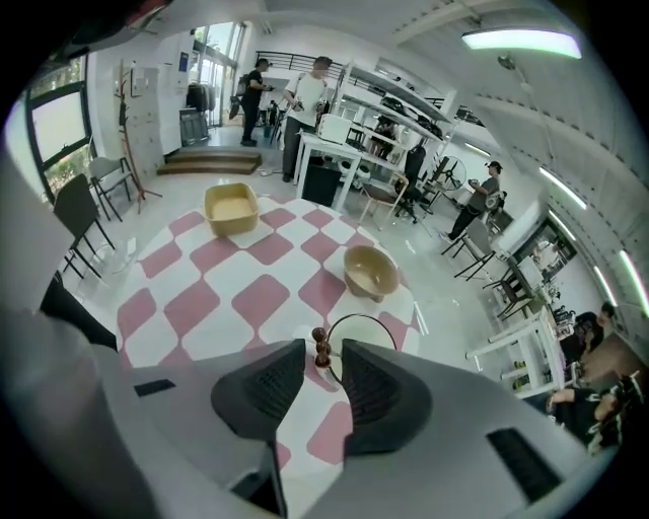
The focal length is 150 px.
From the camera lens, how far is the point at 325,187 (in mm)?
1756

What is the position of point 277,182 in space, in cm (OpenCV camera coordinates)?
(-70.5, -115.4, 205.2)

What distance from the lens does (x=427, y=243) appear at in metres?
2.185

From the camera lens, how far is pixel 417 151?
1754 mm

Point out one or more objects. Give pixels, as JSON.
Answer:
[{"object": "cup", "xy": [364, 338]}, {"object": "rectangular tan tray", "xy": [231, 208]}, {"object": "round tan bowl", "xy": [370, 273]}, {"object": "spoon", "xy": [319, 336]}]

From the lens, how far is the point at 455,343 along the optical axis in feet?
3.733

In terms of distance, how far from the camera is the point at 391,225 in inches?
86.35

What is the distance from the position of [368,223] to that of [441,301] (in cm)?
133.5

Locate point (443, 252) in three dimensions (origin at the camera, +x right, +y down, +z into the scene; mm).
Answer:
(1859, -132, 2053)

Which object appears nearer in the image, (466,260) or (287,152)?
(287,152)

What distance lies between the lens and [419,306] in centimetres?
133.6

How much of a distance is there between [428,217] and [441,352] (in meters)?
3.025

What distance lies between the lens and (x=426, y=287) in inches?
60.14

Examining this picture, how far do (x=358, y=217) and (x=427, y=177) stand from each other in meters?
1.904

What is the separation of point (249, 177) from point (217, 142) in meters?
1.180

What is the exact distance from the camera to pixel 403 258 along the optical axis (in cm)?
173.4

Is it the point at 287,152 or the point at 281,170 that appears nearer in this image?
the point at 287,152

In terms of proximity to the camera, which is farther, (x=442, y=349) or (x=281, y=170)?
(x=281, y=170)
